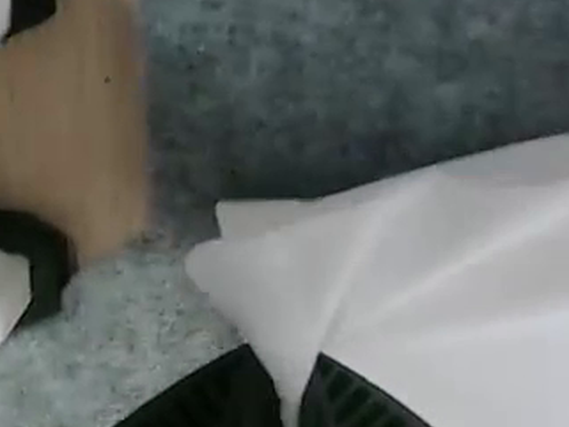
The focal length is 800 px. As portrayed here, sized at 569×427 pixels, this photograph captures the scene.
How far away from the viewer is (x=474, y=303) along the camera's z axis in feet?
0.445

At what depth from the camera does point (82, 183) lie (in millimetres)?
140

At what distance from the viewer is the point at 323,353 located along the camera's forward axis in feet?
0.425

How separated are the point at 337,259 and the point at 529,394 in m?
0.046

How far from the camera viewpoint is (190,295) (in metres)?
0.146

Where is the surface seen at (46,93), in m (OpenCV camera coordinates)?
(-0.038, -0.020, 0.134)

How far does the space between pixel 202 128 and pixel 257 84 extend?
12 mm

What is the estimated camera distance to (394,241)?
0.426ft

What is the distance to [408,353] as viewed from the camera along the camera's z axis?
141mm

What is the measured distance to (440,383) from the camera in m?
0.144

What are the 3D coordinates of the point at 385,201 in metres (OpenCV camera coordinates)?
(0.016, -0.002, 0.129)

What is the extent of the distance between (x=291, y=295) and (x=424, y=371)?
3.1 cm

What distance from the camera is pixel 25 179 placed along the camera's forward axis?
0.142m

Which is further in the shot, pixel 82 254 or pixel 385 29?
pixel 82 254

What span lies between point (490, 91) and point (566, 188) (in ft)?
0.064

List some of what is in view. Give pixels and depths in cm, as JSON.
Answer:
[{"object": "wooden strip", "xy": [48, 112], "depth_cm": 13.5}]

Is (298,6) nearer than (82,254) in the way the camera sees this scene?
Yes
